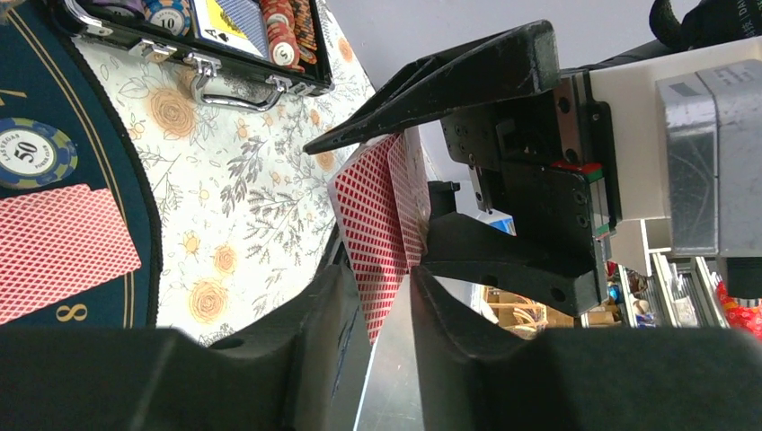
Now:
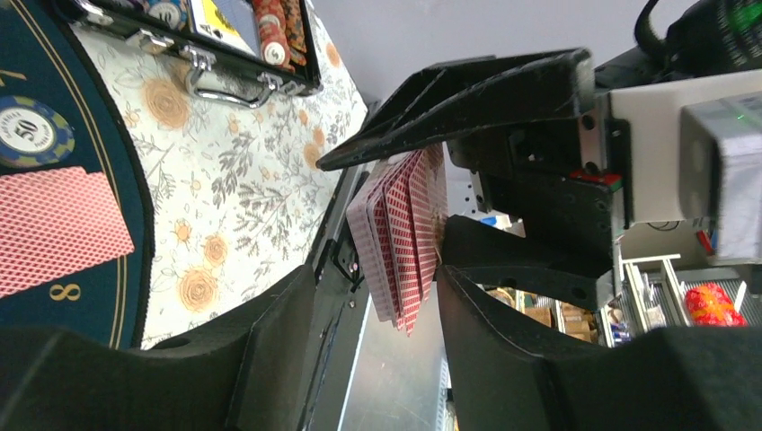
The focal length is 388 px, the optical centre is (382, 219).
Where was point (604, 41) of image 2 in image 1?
[633, 27]
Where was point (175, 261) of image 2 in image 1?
[184, 274]
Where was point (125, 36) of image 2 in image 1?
[127, 46]
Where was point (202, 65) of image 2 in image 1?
[207, 71]
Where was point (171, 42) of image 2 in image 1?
[174, 50]
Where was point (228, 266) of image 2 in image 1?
[238, 275]
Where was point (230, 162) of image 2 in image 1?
[239, 168]
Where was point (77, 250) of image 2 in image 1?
[83, 270]
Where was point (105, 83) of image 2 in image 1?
[108, 96]
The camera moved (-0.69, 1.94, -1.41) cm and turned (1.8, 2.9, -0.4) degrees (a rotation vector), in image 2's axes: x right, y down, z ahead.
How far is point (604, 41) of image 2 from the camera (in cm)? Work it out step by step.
In image 1: (633, 27)
Lens distortion: small
Corrected for the turn = (633, 27) rotated by (-1.8, -2.9, 0.4) degrees = (604, 49)
Shift in y = 49 - 41 = 8 px, too small to triangulate
Estimated depth ~ 64.6 cm
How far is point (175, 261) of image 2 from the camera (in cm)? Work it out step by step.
In image 1: (184, 274)
Lens distortion: small
Corrected for the turn = (184, 274) rotated by (-1.8, -2.9, 0.4) degrees = (157, 287)
Shift in y = 287 - 261 = 26 px
Pixels from centre = 287 - 219 = 68 px
Depth = (focal length * move down - pixels from centre * move ahead) / shift = (388 * 1.94 - 68 * (-1.41)) / 26 = (752.72 - (-95.88)) / 26 = 848.6 / 26 = 32.6 cm
